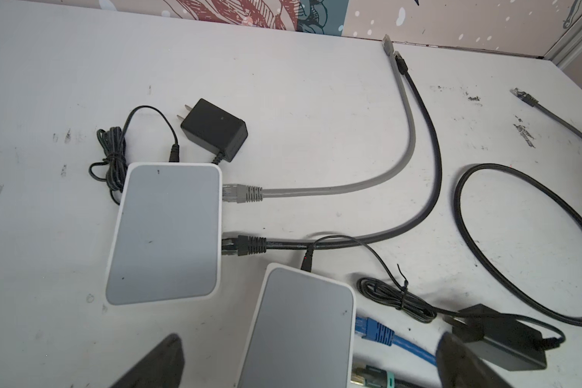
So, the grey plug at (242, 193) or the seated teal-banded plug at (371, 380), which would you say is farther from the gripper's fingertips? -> the grey plug
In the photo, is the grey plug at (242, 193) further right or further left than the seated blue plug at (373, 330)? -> left
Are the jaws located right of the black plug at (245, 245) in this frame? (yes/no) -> yes
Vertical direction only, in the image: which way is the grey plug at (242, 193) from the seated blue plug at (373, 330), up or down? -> up
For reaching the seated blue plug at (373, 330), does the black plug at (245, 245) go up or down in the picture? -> down
